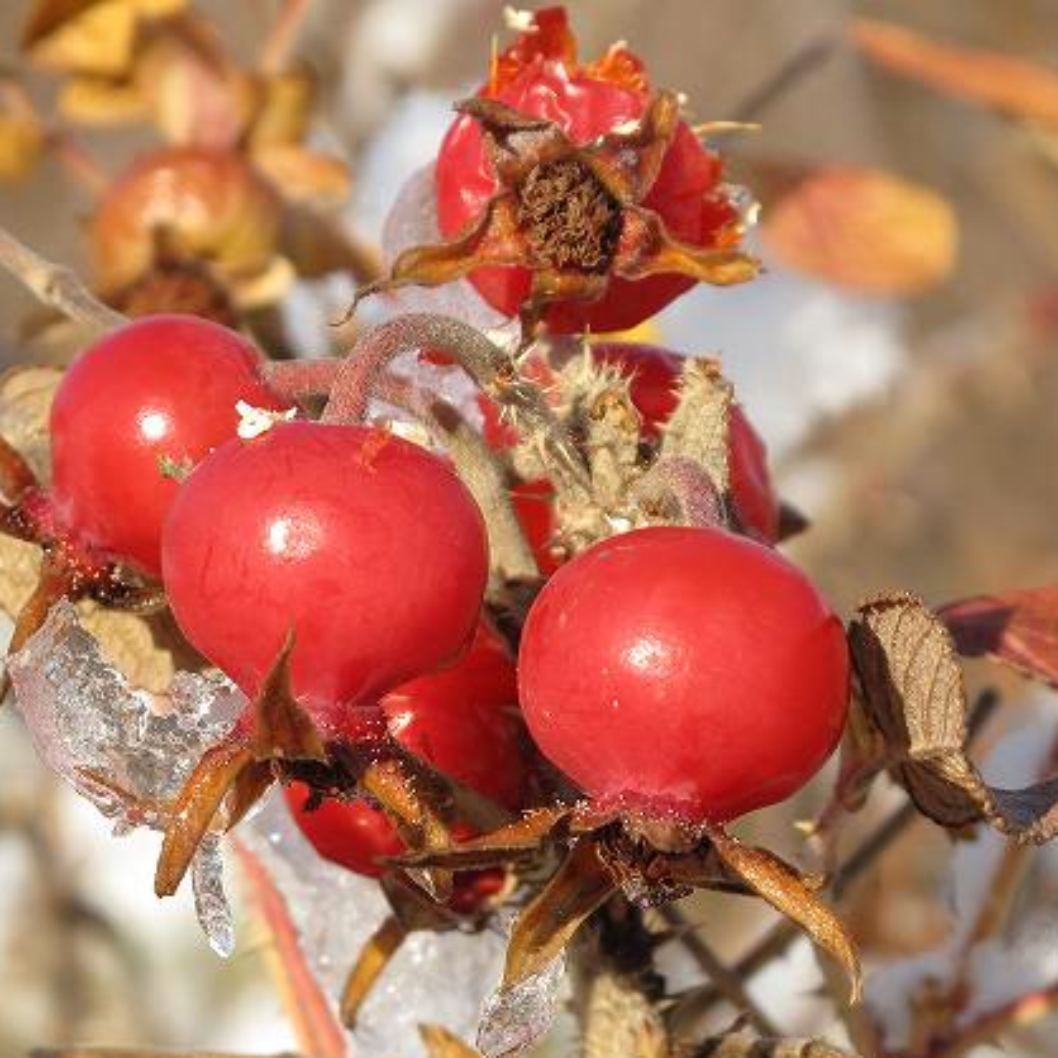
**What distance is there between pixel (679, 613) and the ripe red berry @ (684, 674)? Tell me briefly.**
Straight line: 4mm.

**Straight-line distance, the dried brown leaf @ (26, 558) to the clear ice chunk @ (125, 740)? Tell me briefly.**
Roughly 17mm in a straight line.

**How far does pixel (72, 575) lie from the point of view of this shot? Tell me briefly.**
The camera is 211mm from pixel (72, 575).

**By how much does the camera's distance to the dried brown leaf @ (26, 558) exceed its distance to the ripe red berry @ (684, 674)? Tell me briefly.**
The dried brown leaf @ (26, 558) is farther by 40mm.

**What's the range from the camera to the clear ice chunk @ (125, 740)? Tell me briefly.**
220mm.

